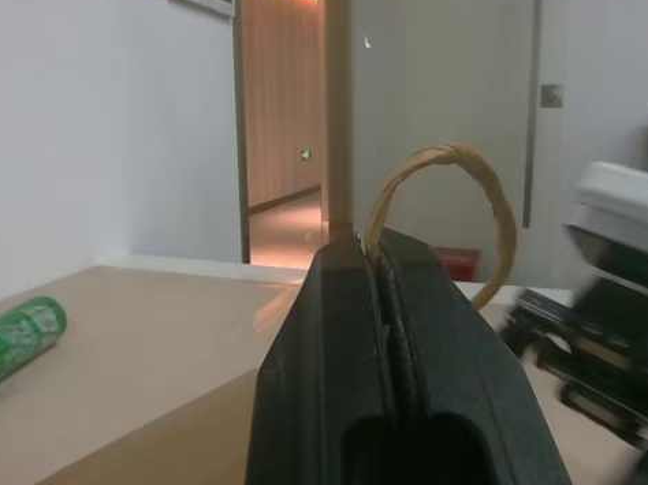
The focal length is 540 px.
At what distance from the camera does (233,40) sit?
1.29 meters

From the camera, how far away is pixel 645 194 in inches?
6.63

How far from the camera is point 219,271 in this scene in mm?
879

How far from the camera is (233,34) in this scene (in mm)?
1287

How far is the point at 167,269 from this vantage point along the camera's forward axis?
886 mm

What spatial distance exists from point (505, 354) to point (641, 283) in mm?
143

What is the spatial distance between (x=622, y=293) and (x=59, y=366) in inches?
20.48

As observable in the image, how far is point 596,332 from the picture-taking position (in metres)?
0.19

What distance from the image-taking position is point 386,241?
84 millimetres

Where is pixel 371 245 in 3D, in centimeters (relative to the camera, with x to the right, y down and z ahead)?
(0.8, 0.0, 8.8)

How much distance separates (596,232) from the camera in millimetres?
177

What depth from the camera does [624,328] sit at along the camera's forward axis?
0.19m

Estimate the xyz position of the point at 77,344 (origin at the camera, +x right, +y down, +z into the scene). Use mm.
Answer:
(-271, 113, 590)

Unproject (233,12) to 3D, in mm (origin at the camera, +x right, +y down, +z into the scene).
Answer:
(-218, -553, 1266)
